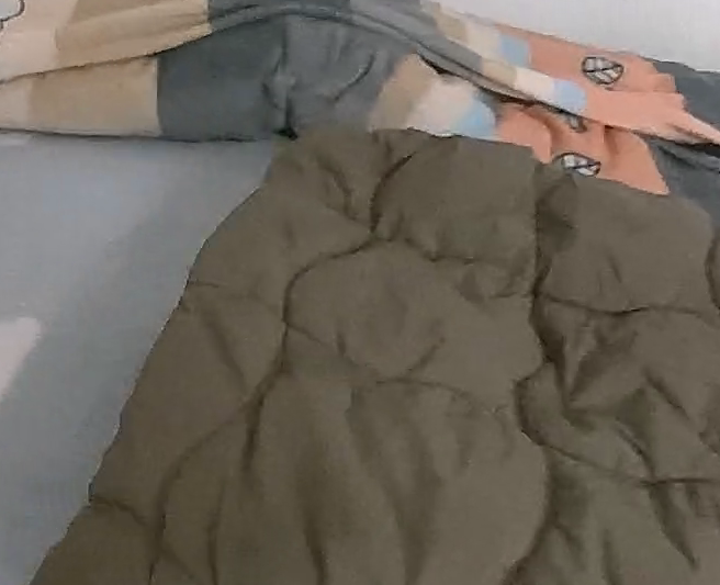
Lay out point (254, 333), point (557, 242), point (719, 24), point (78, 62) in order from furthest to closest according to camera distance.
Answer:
point (719, 24) → point (78, 62) → point (557, 242) → point (254, 333)

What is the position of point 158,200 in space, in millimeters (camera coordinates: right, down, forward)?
(-145, -71, 478)

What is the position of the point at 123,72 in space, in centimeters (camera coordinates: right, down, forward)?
(-18.8, -18.5, 50.9)

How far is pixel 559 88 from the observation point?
1.887 ft

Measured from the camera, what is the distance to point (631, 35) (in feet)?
2.964

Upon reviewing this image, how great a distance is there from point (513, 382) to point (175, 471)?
0.122 m

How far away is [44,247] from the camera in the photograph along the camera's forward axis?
40.5 cm

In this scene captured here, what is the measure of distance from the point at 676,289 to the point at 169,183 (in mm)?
368

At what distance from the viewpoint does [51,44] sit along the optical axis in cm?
49.5

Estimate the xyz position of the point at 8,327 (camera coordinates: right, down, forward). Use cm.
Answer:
(-19.4, 1.1, 33.9)

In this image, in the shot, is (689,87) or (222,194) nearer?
(222,194)

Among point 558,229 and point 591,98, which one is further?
point 591,98

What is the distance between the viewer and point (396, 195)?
317mm

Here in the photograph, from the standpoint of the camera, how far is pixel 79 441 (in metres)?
0.287

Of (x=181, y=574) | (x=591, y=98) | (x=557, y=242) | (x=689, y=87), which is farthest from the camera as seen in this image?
(x=689, y=87)

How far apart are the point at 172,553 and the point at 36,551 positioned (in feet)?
0.325

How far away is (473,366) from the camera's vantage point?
9.44 inches

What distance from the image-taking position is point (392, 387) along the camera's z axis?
8.88 inches

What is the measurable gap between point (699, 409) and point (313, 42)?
0.417 meters

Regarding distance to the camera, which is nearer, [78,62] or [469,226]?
[469,226]

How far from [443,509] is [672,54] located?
3.125 feet

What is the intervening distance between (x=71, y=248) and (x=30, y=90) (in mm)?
195

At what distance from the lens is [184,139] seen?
0.555 m
